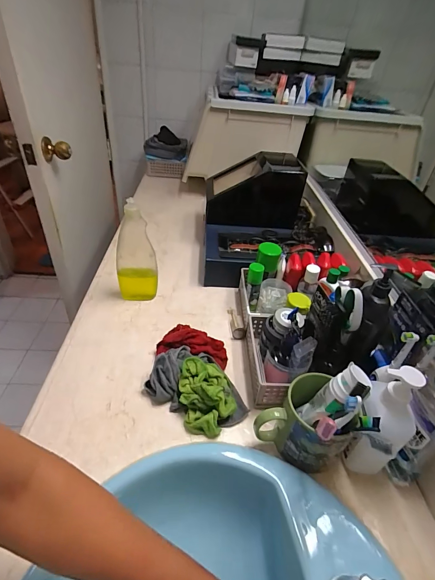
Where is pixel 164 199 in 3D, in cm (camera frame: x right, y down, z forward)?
(-21.1, -35.4, 124.0)

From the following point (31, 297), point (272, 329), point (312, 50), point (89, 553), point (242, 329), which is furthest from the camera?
point (31, 297)

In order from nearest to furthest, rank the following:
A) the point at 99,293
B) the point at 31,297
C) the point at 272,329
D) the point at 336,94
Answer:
the point at 272,329 → the point at 99,293 → the point at 336,94 → the point at 31,297

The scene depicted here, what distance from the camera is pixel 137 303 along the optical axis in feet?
2.450

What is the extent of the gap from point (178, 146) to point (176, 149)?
0.016 meters

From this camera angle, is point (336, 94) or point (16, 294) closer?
point (336, 94)

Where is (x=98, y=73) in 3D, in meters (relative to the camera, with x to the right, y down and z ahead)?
(-0.566, -1.031, 1.500)

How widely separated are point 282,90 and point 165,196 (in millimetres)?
568

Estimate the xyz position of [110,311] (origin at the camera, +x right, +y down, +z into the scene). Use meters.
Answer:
(-0.245, 0.049, 0.721)

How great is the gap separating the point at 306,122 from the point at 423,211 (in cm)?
53.8

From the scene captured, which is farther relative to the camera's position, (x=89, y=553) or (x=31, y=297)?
(x=31, y=297)

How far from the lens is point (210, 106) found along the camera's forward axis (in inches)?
41.84

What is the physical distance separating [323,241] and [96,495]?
0.770m

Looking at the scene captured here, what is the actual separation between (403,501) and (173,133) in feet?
5.269

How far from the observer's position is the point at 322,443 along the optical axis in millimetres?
422

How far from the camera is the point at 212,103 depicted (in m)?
1.059

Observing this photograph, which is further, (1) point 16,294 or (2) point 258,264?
(1) point 16,294

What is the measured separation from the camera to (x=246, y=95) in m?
1.106

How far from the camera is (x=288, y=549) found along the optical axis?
41.6 centimetres

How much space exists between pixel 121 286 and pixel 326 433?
53.7 centimetres

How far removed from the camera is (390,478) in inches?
19.30

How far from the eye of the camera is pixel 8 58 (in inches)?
29.33

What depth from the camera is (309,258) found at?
0.701 metres
